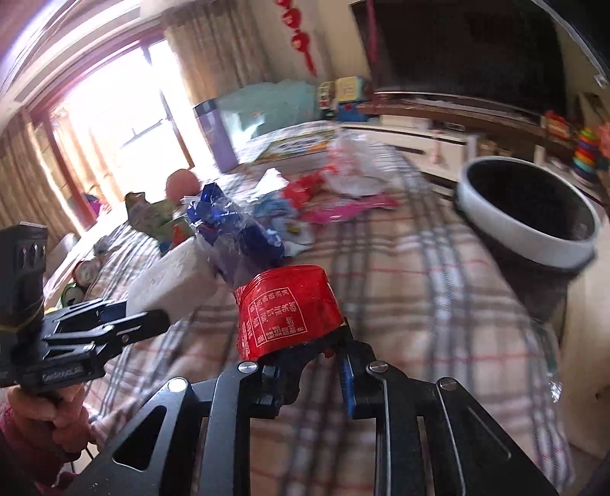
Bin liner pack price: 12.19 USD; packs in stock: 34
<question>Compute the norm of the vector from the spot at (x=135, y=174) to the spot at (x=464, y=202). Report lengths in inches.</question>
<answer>That's roughly 161.0 inches.</answer>
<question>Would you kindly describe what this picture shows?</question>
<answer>A black gripper holds a red wrapper over a cloth-covered table scattered with other wrappers and items, with a second gripper held by a hand on the left and a window, a large dark screen and a bin in the room beyond.</answer>
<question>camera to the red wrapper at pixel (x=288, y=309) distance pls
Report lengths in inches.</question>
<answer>Depth: 3.9 inches.</answer>
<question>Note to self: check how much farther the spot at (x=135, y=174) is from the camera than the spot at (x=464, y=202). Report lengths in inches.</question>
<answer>by 100.5 inches</answer>
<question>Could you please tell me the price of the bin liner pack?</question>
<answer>The bin liner pack costs 12.19 USD.</answer>
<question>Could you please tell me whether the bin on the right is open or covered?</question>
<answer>The bin is open at the top.</answer>
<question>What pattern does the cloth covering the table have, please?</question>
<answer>A plaid pattern</answer>
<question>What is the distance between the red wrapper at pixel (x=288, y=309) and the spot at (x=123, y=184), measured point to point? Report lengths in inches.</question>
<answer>The distance is about 159.3 inches.</answer>
